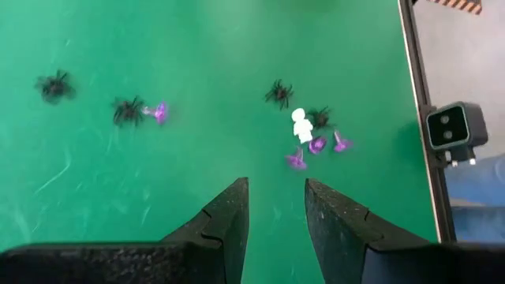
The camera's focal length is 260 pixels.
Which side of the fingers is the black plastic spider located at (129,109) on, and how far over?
13.1 centimeters to the left

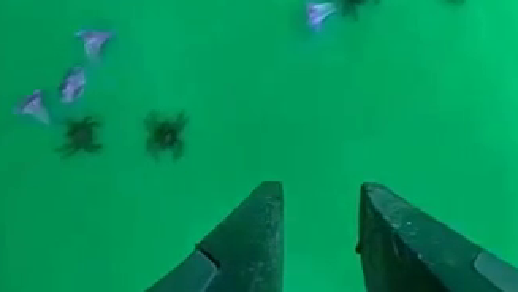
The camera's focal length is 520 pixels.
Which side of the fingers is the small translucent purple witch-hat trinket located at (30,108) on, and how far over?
17.2 centimeters to the left

